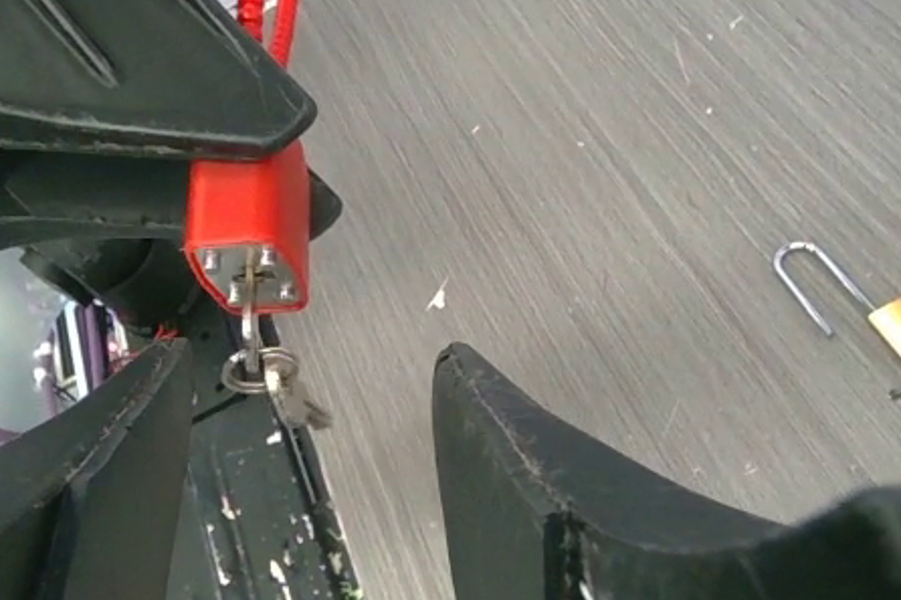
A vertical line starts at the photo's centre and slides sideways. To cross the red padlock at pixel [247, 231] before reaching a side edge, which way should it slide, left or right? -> left
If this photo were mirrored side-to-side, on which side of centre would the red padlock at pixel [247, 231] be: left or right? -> right
